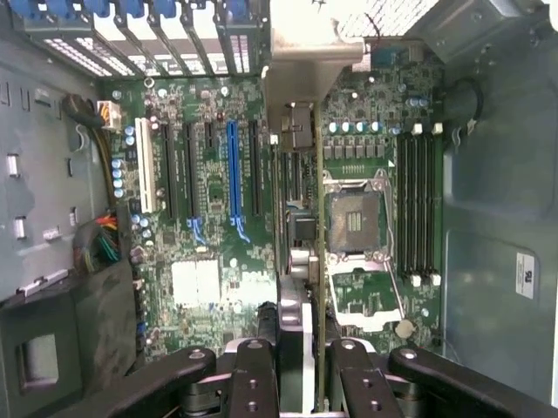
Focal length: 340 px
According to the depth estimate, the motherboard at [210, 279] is 33 cm from the camera.
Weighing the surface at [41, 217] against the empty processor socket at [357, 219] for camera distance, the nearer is the surface at [41, 217].
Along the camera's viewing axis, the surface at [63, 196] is 26 cm out.
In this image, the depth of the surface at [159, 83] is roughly 32 cm.
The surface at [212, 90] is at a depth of 32 cm.
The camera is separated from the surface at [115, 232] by 31 cm.
